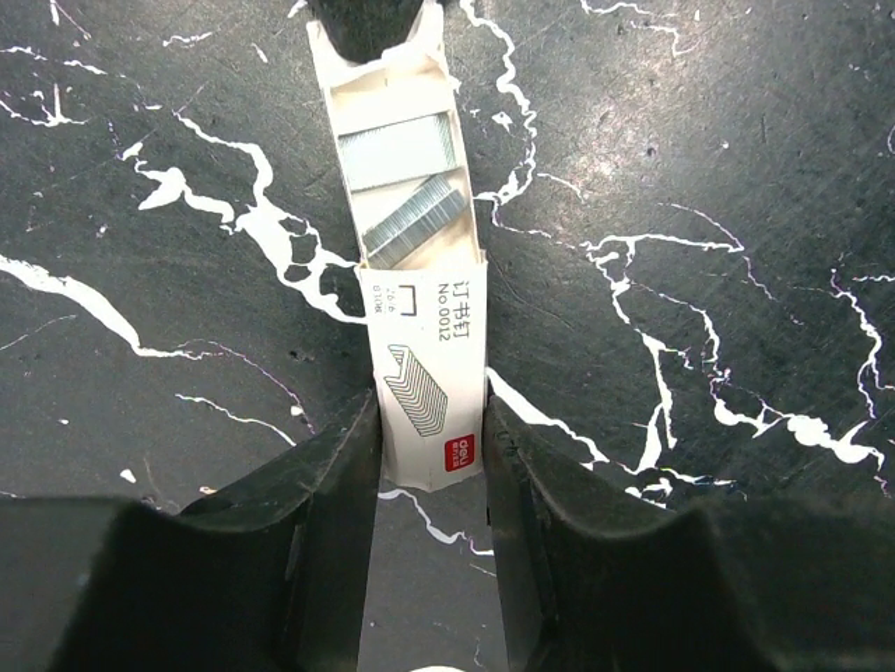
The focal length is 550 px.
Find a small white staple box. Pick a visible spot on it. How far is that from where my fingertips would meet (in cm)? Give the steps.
Where the fingertips would meet: pixel (430, 409), depth ≈ 14.9 cm
Small white staple box: pixel (389, 105), depth ≈ 11.3 cm
Ahead = object depth - fingertip depth = 11.3 - 14.9 = -3.6 cm
Right of the fingertips ≈ -0.8 cm
Down from the fingertips ≈ -6.7 cm
Distance = √(ahead² + right² + down²) = √((-3.6)² + (-0.8)² + (-6.7)²) = 7.6 cm
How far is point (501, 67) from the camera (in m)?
0.12
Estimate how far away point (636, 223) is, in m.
0.14
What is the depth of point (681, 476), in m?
0.16
